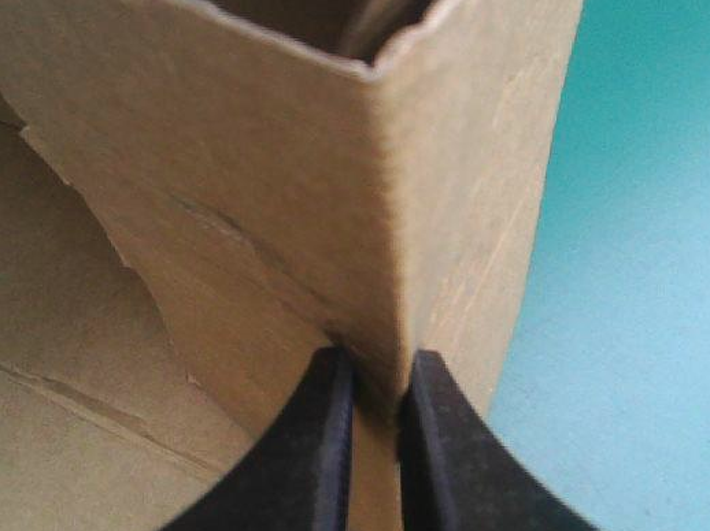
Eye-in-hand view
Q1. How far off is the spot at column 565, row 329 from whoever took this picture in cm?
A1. Approx. 28.8 centimetres

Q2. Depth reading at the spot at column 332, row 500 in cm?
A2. Approx. 7.7 centimetres

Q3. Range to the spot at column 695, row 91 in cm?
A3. Approx. 34.2 centimetres

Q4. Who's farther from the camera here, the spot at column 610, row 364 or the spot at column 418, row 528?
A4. The spot at column 610, row 364

